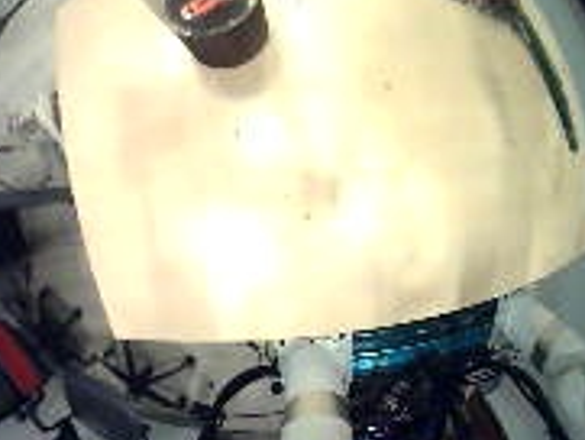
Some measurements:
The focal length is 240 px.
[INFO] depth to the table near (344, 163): 0.327 metres.
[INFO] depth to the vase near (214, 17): 0.193 metres.
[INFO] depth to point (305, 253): 0.342 metres.
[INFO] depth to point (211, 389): 1.237 metres.
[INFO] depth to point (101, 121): 0.301 metres.
